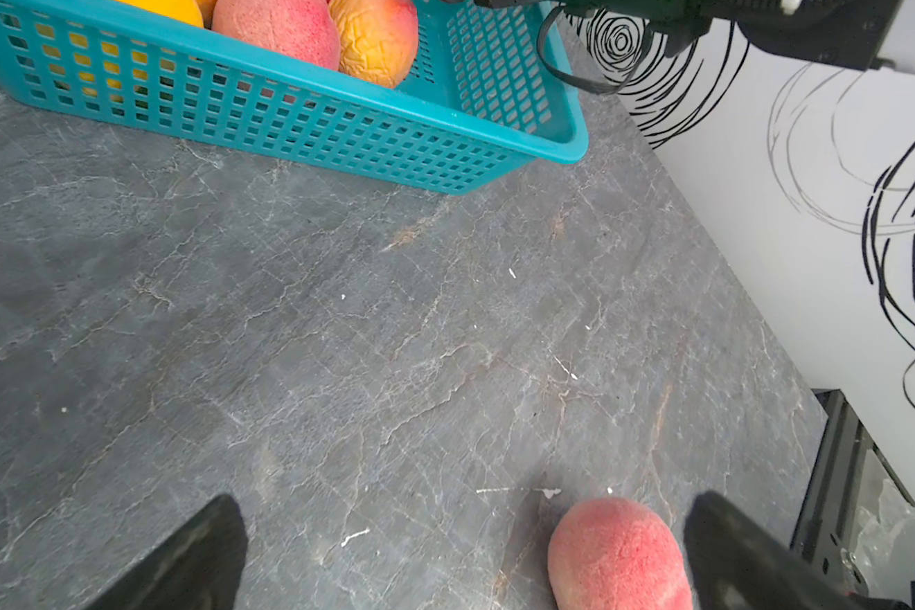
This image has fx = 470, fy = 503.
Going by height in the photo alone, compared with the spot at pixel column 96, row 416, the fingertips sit lower.
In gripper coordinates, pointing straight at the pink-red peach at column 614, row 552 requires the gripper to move down.
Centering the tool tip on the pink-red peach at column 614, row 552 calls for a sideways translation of 79 millimeters to the right.
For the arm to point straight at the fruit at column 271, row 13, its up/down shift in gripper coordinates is 82 millimeters up.
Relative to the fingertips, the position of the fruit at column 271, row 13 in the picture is higher.
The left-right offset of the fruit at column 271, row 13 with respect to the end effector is 107 millimeters to the left.
